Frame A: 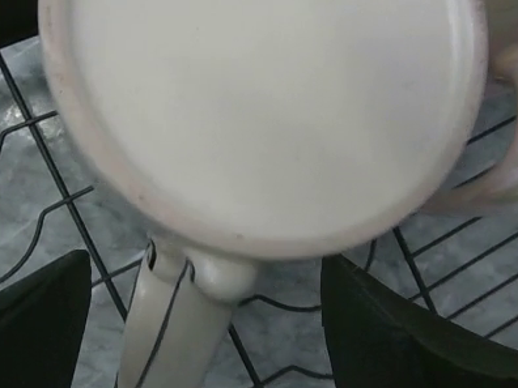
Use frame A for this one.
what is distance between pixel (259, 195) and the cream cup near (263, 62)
roughly 2.9 centimetres
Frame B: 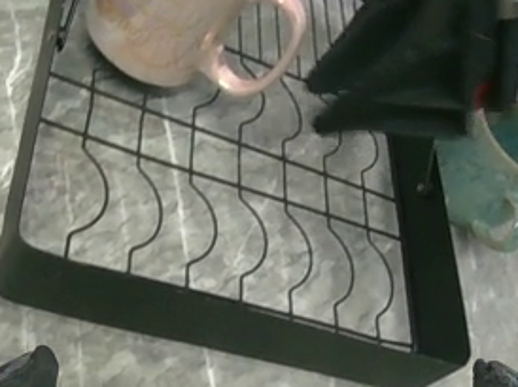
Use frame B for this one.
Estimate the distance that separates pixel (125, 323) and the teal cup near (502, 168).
roughly 33.3 centimetres
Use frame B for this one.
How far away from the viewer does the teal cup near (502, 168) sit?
roughly 57.7 centimetres
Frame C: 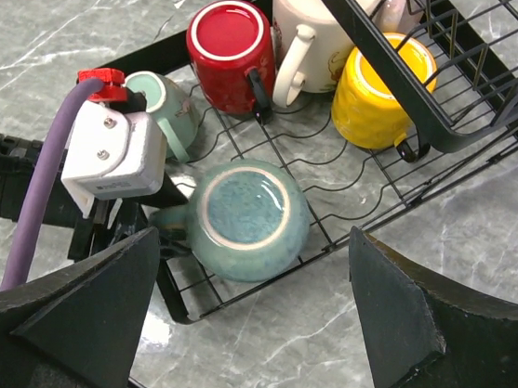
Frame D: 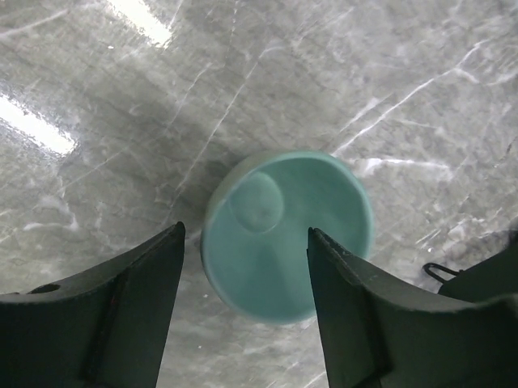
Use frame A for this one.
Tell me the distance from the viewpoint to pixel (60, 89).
roughly 9.8 centimetres
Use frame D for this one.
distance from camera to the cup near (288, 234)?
roughly 20.8 centimetres
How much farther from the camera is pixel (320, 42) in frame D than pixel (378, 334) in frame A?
9.0 centimetres
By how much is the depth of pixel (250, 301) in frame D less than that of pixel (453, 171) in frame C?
22.5 centimetres
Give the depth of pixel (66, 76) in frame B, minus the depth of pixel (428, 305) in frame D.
44.4 centimetres
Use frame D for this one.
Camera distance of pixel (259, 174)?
roughly 19.6 centimetres
